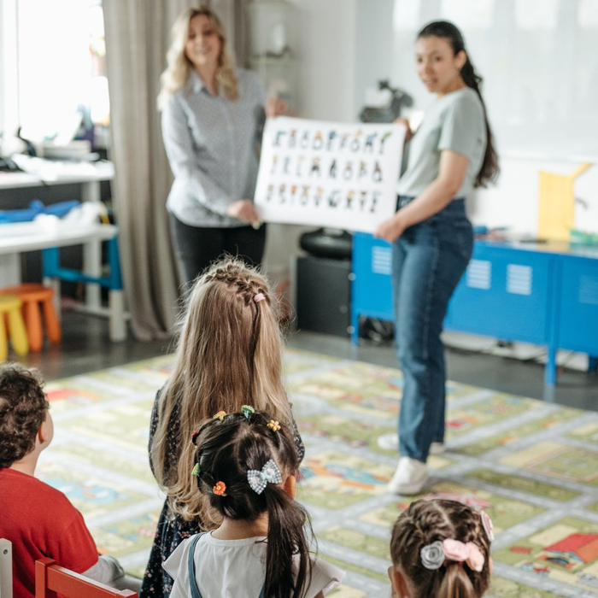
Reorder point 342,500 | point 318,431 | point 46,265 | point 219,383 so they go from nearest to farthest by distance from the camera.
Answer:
point 219,383 → point 342,500 → point 318,431 → point 46,265

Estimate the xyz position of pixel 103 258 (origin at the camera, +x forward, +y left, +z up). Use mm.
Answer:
(6250, 1240, 258)

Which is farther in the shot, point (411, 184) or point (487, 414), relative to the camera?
point (487, 414)

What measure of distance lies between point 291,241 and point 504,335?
1.70 metres

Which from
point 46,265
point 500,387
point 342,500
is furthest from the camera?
point 46,265

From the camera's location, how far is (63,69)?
19.8 feet

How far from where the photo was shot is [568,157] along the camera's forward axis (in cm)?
475

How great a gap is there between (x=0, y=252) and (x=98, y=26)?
203cm

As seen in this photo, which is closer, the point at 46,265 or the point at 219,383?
the point at 219,383

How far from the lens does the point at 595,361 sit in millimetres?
4820

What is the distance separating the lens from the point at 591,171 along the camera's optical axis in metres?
4.70

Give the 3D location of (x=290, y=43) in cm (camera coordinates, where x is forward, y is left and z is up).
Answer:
(574, 5, 149)

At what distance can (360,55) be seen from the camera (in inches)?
215

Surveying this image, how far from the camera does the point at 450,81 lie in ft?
10.2

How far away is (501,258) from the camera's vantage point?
470cm

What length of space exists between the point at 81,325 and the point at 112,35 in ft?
5.43

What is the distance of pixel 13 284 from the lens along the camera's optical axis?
552 cm

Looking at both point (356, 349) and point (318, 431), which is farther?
point (356, 349)

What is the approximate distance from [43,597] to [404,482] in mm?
1892

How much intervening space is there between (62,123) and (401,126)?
304cm

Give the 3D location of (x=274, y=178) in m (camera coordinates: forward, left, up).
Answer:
(4.05, 0.10, 0.49)

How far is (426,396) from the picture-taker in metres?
3.19

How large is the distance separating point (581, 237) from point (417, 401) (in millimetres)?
1856
